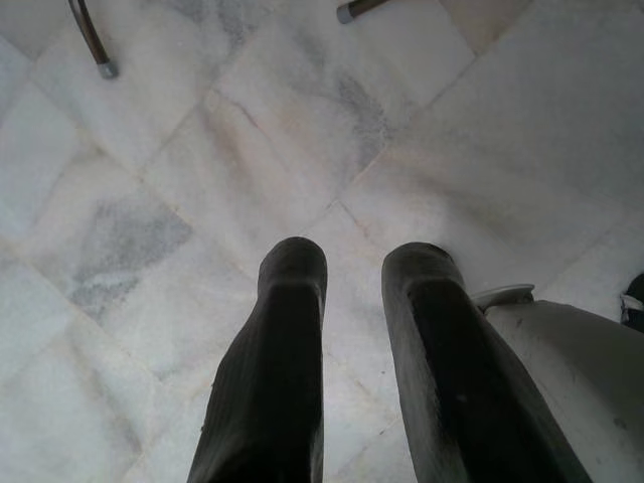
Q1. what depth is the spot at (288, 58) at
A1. around 63.7 cm

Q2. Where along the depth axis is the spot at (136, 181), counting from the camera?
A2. around 67.6 cm

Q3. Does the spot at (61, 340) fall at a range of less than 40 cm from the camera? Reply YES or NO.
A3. NO

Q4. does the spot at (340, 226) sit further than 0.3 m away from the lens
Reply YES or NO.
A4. YES

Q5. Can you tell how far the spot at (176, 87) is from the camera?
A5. around 65.9 cm

